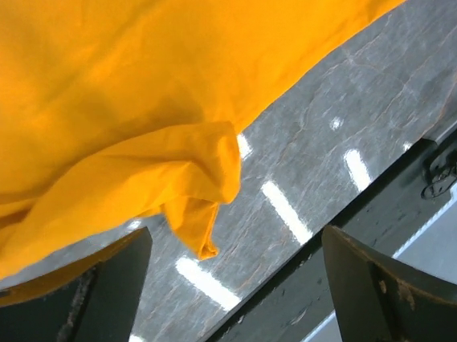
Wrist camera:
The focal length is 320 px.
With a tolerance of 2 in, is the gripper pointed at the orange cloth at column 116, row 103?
No
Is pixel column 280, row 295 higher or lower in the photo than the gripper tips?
Lower
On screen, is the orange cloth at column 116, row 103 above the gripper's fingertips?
Yes
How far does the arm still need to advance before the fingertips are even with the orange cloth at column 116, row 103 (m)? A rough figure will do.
0.09
